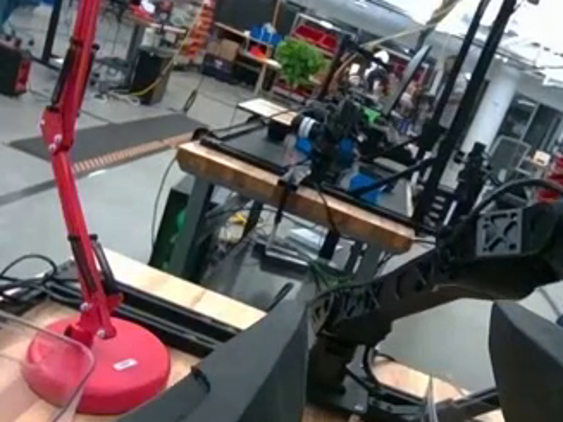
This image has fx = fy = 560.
Input: How far off is the surface at (391, 304) from whoever took this picture in m? Digits only.
Output: 0.64
Input: Tell me which of the surface at (133, 348) and the surface at (159, 286) sits nearer to the lens.
Output: surface at (133, 348)
Input: Camera-to-surface at (236, 347) range in m? Digits only.
Output: 0.08
Input: Identify whichever of the surface at (7, 245) and the surface at (538, 407) lies farther from the camera.
Output: surface at (7, 245)
Input: Check whether the distance from the camera to the surface at (322, 171) is below 3.9 meters. True or false?
Output: true
Input: distance from the surface at (236, 347) to the surface at (7, 245) in m? Digits only.
Output: 2.95
Input: How far are the surface at (159, 286) and the surface at (538, 407) from each other in m? Digits only.
Output: 0.81
